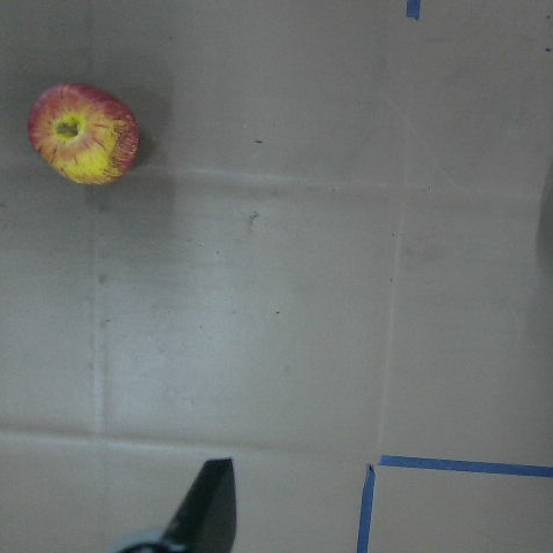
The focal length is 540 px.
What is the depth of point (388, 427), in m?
0.471
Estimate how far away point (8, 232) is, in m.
0.439
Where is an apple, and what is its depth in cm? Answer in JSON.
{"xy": [84, 131], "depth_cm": 36.7}
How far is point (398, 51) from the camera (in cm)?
41.5
